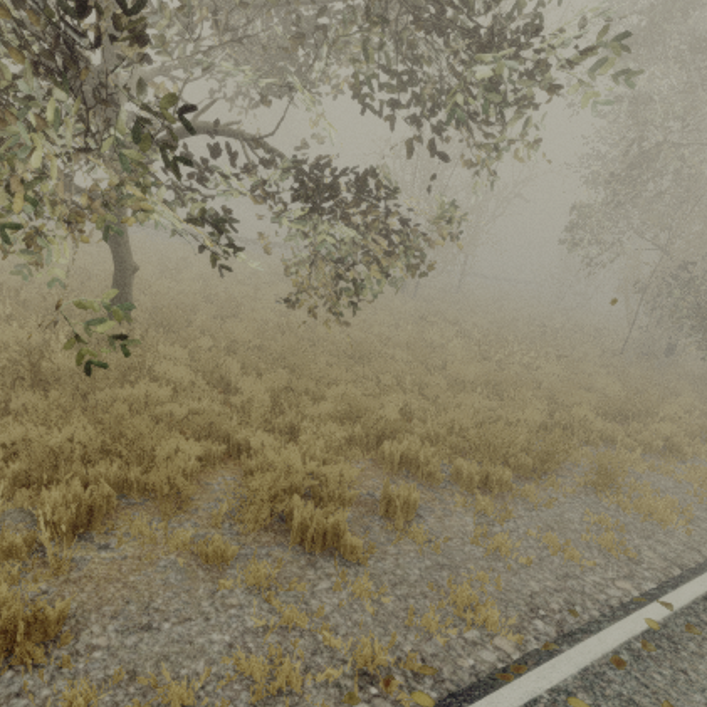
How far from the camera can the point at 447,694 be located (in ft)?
11.5

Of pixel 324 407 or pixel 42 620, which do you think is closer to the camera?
pixel 42 620

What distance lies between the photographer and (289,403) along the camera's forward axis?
7681 mm

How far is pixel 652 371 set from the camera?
701 inches

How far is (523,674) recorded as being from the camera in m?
3.74

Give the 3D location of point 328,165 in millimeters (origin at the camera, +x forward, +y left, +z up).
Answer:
(8957, 443, 2915)

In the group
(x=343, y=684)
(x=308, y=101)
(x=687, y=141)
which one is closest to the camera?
(x=343, y=684)

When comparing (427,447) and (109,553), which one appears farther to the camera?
(427,447)

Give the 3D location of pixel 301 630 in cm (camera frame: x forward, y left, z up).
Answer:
(381, 39, -210)

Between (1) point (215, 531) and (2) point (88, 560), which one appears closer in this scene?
(2) point (88, 560)

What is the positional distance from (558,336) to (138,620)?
1910 centimetres

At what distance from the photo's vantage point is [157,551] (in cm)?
429

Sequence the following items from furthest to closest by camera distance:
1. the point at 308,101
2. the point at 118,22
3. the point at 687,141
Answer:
1. the point at 687,141
2. the point at 308,101
3. the point at 118,22

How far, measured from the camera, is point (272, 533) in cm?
496

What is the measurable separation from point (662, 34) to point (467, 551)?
53.8ft

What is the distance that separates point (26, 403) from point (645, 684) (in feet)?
21.2

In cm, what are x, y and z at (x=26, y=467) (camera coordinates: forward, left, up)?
(476, 311, -109)

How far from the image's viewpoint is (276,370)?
397 inches

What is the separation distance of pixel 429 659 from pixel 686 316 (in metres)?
16.8

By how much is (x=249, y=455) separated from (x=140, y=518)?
2114 millimetres

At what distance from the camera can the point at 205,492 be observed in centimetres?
544

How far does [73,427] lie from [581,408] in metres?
8.28

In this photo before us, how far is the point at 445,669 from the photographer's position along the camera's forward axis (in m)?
3.75
